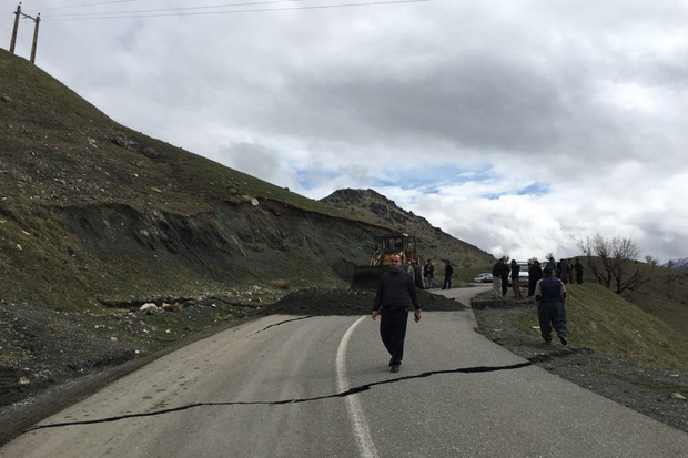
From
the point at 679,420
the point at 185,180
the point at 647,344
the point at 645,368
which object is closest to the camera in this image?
the point at 679,420

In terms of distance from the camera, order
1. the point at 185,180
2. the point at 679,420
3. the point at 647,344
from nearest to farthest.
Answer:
1. the point at 679,420
2. the point at 647,344
3. the point at 185,180

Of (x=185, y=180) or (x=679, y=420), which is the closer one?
(x=679, y=420)

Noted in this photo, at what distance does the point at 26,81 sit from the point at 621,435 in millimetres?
41909

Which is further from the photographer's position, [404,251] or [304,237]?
[304,237]

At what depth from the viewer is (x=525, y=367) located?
816cm

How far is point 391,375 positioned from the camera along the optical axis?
290 inches

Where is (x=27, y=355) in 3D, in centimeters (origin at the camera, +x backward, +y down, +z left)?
(-847, 221, 553)

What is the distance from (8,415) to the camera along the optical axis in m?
5.96

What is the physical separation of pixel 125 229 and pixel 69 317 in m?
12.5

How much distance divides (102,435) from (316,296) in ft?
47.3

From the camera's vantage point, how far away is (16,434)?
5.15 meters

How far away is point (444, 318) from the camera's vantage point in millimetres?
15859

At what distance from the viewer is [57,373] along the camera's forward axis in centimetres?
793

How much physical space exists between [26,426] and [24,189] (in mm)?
18533

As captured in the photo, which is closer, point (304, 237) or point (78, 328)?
point (78, 328)

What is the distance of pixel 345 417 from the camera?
5.30 meters

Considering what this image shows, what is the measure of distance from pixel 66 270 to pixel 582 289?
27199 millimetres

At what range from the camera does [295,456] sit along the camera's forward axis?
426 centimetres

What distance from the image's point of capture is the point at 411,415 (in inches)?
212

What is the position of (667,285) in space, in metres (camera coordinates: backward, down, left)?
(-61.22, 7.14, -40.79)

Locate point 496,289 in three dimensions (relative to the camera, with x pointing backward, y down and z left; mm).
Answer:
(-23047, 2898, -7244)

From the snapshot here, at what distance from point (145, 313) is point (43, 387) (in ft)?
23.4
